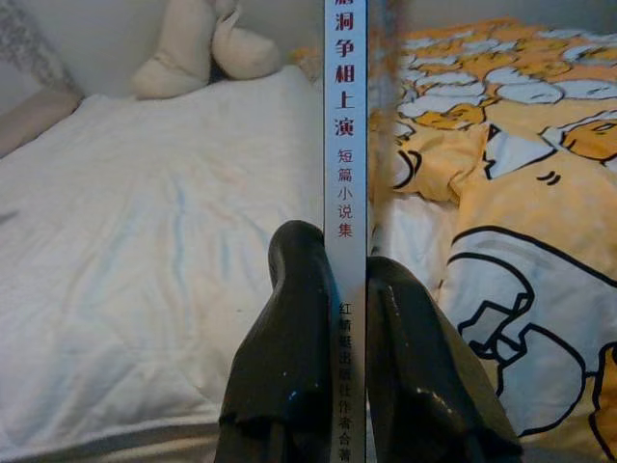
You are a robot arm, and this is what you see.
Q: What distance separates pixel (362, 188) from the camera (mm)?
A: 80 millimetres.
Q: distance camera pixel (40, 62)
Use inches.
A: Maybe 48.4 inches.
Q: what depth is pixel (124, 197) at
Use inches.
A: 25.8 inches from the camera.
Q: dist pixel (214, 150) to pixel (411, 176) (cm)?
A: Roughly 43.7 centimetres.
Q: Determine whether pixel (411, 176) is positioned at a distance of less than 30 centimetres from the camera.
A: no
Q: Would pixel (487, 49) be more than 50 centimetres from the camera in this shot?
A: yes
